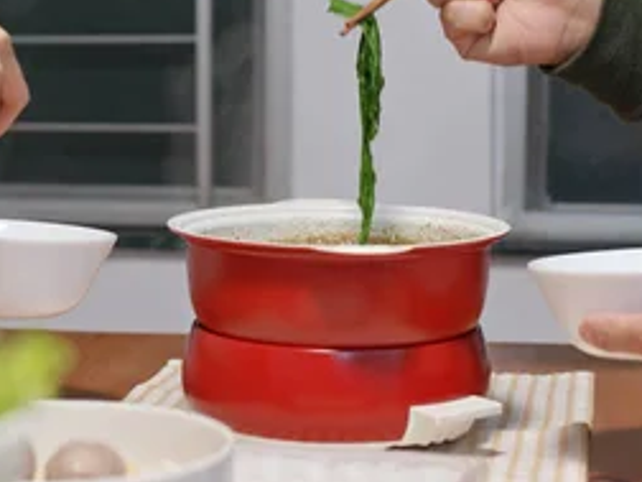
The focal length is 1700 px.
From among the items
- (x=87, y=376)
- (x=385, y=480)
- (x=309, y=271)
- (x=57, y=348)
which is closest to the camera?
(x=57, y=348)

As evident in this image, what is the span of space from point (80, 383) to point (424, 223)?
1.19ft

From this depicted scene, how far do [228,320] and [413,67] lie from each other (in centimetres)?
149

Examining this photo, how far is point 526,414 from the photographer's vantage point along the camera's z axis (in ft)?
4.98

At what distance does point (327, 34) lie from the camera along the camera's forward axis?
2873 millimetres

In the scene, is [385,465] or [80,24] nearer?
[385,465]

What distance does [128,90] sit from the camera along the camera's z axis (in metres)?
3.14

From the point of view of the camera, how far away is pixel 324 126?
9.50 ft

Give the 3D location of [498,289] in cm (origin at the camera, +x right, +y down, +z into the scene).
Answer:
(31, 8, 297)

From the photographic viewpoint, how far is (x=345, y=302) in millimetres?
1380

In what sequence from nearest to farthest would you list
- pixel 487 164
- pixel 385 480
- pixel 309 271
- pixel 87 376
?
pixel 385 480, pixel 309 271, pixel 87 376, pixel 487 164

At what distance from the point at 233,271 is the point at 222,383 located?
95 mm

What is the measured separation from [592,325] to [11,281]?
1.58 feet

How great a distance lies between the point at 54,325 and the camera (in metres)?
2.93

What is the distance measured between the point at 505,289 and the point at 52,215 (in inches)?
33.2

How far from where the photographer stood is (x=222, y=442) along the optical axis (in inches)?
38.6

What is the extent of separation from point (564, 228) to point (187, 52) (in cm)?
75

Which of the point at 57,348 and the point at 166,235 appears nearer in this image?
the point at 57,348

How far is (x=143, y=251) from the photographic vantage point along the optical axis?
3013mm

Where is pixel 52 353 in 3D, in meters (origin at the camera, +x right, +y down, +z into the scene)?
(-0.09, 0.04, 0.56)

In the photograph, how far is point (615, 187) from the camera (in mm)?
3137

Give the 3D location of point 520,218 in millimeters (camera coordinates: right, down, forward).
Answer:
(351, -40, 3011)
